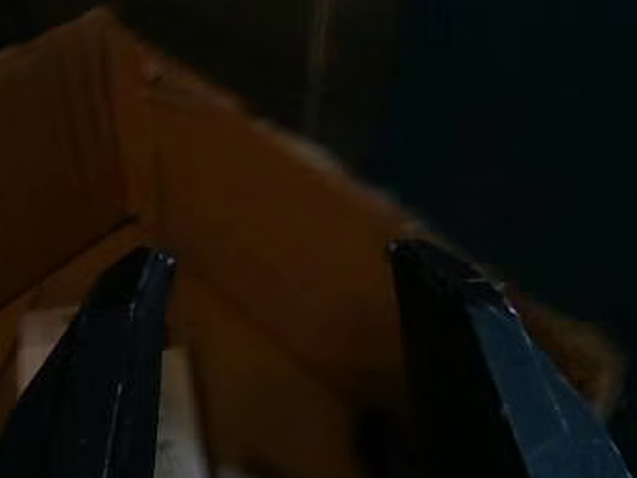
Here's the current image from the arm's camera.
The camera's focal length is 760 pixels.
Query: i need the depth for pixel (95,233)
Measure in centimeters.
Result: 46.4cm
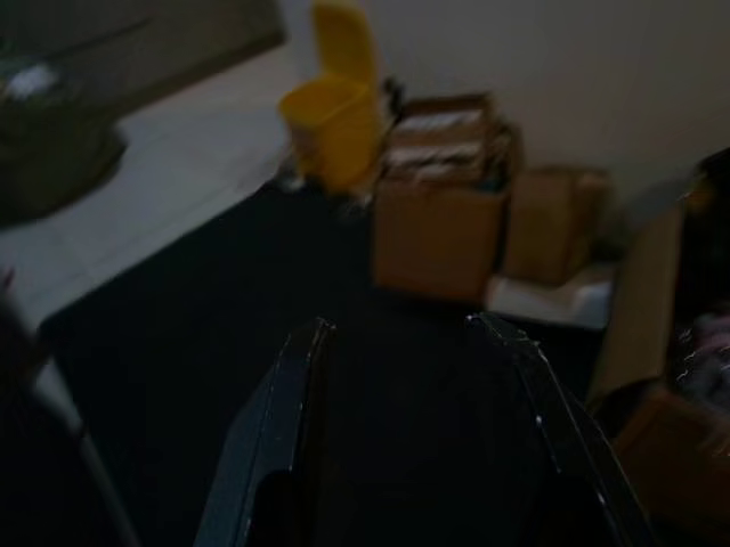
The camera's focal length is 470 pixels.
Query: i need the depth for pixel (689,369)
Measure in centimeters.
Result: 58.0cm
